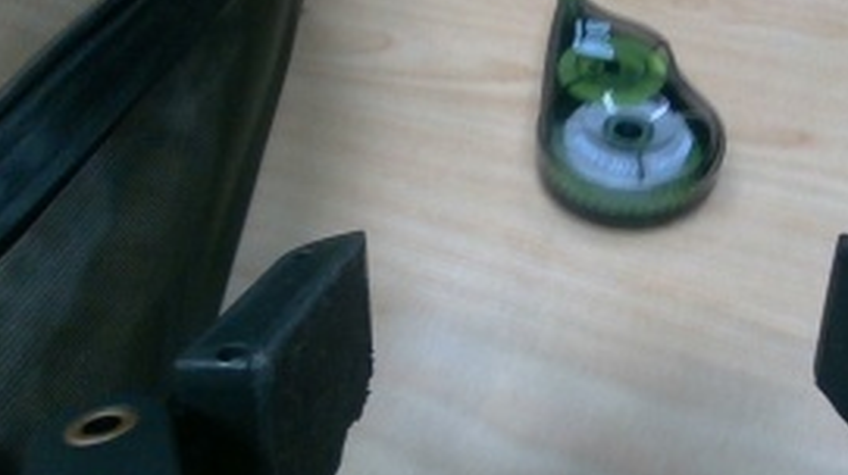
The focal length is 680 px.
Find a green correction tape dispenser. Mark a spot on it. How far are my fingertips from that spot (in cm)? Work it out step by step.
Where the fingertips would meet: at (581, 289), depth ~ 11.2 cm
Green correction tape dispenser: at (633, 142), depth ~ 17.3 cm
Forward = object depth - fingertip depth = 17.3 - 11.2 = 6.1 cm
Right of the fingertips ~ 1.8 cm
Down from the fingertips ~ -3.4 cm
Total distance = sqrt(forward**2 + right**2 + down**2) = sqrt(6.1**2 + 1.8**2 + (-3.4)**2) = 7.2 cm
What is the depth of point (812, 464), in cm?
13.7
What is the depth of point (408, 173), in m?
0.187
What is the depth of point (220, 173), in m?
0.137
